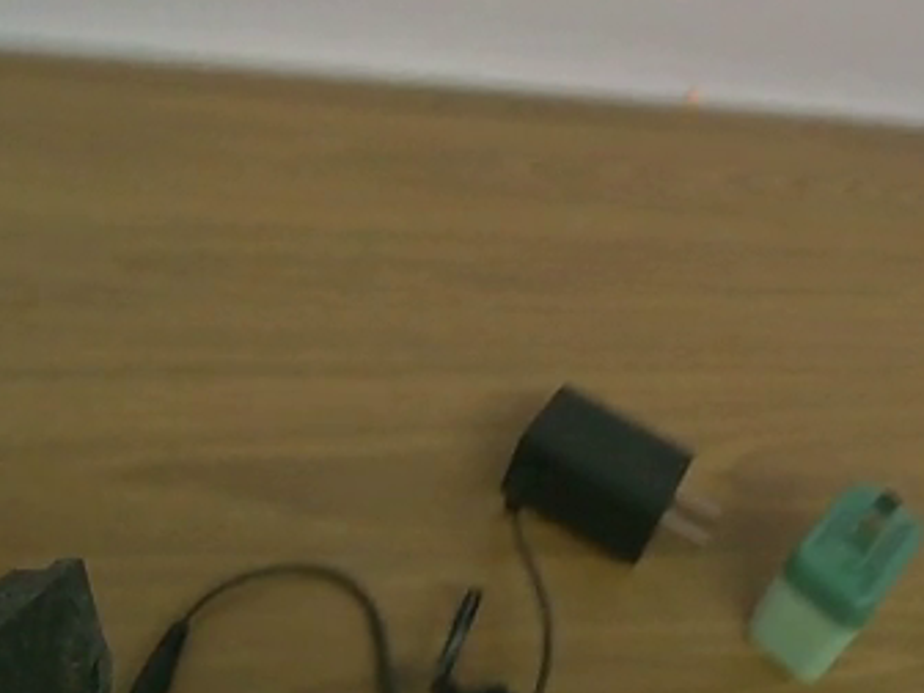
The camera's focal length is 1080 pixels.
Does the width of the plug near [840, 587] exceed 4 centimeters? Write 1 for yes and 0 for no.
0
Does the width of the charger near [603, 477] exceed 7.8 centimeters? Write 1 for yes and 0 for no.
0
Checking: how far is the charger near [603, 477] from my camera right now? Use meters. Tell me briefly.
In this image, the depth of the charger near [603, 477] is roughly 0.319 meters.
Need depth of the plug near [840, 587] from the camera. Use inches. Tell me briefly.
In camera coordinates, the plug near [840, 587] has a depth of 11.5 inches.
